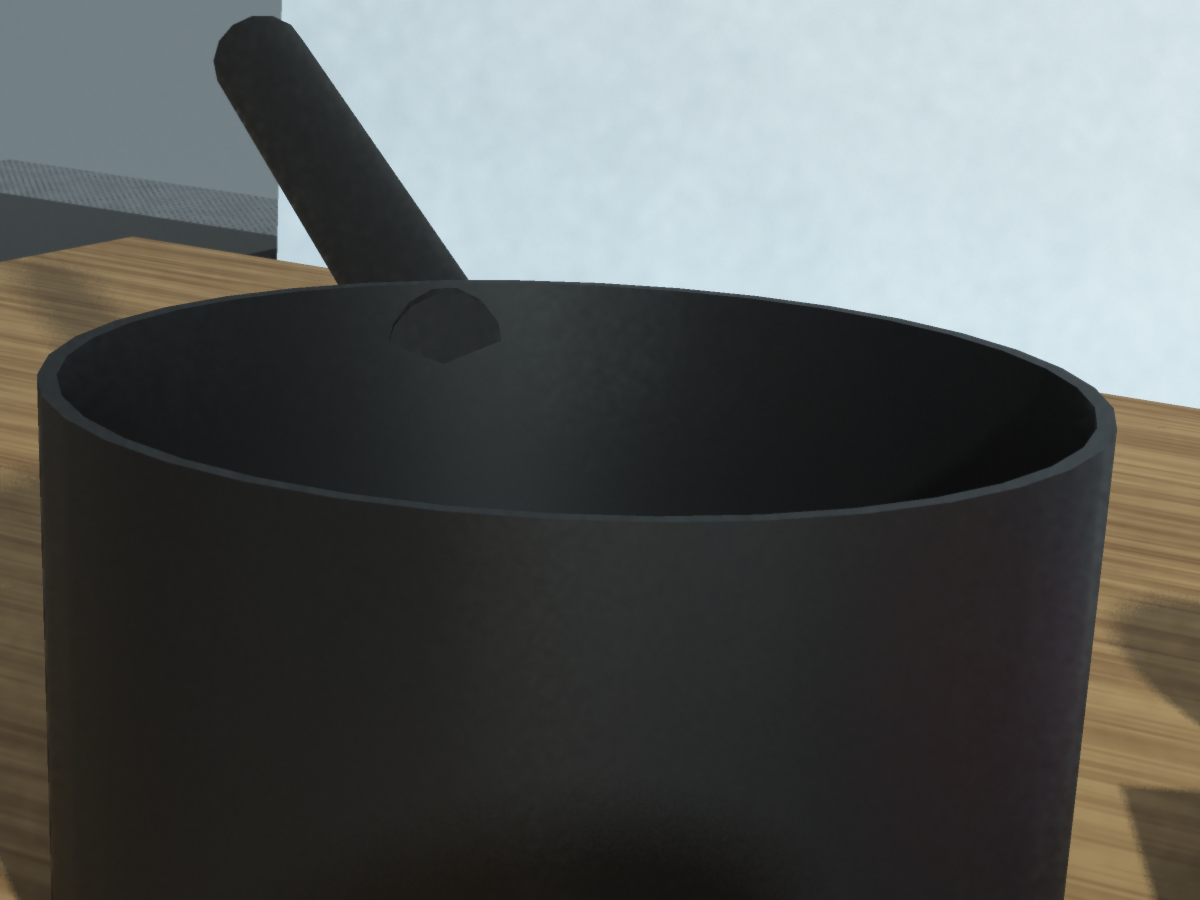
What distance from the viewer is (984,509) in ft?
1.43

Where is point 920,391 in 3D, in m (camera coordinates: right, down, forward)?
(0.057, -0.010, 0.551)

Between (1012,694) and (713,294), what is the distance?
0.464 feet

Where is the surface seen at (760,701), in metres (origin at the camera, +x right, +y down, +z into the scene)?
(0.022, 0.034, 0.424)

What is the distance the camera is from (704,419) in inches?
22.67

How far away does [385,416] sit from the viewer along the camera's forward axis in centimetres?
57.1

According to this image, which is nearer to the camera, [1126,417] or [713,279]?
[1126,417]

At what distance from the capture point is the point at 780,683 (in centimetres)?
42.4

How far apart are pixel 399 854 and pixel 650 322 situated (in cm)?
17.0

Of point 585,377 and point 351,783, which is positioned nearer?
point 351,783

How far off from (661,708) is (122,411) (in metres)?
0.14

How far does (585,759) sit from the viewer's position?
0.42m

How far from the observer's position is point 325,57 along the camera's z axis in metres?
1.21

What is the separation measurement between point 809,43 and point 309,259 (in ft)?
0.79

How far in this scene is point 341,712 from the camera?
42.6 centimetres

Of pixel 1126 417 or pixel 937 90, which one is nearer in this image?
pixel 1126 417

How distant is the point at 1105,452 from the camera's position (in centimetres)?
46.8
